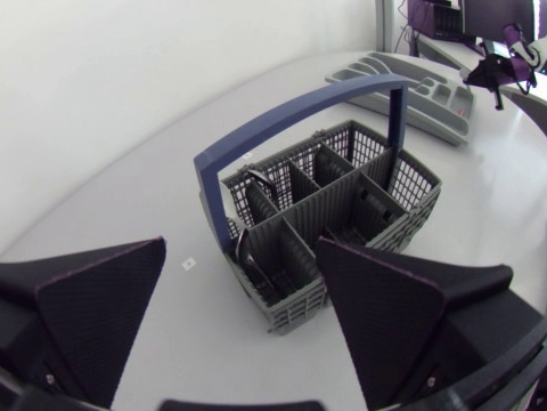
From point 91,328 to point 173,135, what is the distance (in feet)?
1.932

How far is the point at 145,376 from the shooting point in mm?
239

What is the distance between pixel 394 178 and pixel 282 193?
0.145m

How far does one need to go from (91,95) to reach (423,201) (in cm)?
62.7

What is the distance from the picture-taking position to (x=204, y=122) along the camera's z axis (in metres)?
0.585

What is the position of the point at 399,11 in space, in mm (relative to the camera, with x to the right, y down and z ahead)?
(818, -1130, 1103)

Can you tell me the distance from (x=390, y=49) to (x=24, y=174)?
123.4cm

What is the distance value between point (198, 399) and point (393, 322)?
0.889ft

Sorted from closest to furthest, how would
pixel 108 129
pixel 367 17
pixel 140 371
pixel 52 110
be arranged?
pixel 140 371 → pixel 52 110 → pixel 108 129 → pixel 367 17

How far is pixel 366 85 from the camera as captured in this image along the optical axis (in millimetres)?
181

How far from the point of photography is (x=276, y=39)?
0.721 meters

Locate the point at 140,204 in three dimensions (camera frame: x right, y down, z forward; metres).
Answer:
(-0.243, 0.002, 0.431)

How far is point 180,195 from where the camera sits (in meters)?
0.434

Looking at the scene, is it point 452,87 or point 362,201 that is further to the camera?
point 452,87

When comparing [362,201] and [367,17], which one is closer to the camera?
[362,201]

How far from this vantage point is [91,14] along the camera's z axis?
12.73 inches

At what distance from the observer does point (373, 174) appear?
0.280 metres

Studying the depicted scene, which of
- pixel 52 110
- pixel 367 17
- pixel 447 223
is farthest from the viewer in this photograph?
pixel 367 17

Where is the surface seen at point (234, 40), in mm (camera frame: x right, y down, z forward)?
(-100, -464, 618)

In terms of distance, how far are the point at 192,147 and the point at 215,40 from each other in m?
0.327

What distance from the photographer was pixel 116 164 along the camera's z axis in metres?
0.526

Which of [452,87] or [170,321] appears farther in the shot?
[452,87]

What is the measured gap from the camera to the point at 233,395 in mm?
226
